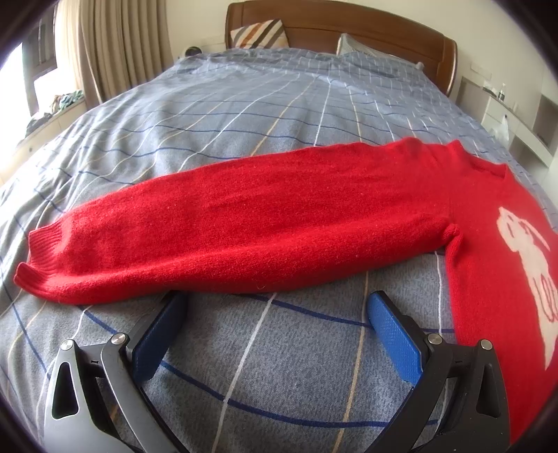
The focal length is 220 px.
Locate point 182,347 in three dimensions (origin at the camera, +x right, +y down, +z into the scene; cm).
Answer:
(-3.9, 4.8, 7.4)

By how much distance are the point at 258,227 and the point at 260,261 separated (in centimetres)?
2.8

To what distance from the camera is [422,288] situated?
9.4 centimetres

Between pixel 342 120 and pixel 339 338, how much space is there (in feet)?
0.85

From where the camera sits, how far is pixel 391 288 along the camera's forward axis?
95mm

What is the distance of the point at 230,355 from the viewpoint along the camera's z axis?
0.07 metres

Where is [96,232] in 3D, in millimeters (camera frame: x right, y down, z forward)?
(-118, 1, 105)

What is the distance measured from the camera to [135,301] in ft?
0.28

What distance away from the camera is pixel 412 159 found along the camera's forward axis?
0.18 m

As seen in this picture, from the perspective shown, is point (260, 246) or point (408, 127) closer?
point (260, 246)

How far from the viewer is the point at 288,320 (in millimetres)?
85

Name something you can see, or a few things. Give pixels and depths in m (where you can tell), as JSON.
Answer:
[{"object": "ribbed cuff", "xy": [42, 258]}, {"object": "window sill", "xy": [65, 116]}, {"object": "grey-blue checked blanket", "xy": [279, 115], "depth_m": 0.239}, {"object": "red knit sweater", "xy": [264, 223], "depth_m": 0.117}]

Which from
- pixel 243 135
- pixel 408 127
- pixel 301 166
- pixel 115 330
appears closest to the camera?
pixel 115 330

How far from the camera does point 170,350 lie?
73 millimetres

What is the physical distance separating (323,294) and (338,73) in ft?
3.22

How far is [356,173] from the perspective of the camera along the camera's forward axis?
0.15 m

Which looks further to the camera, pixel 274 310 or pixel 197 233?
pixel 197 233

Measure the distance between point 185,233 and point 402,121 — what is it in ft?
1.22
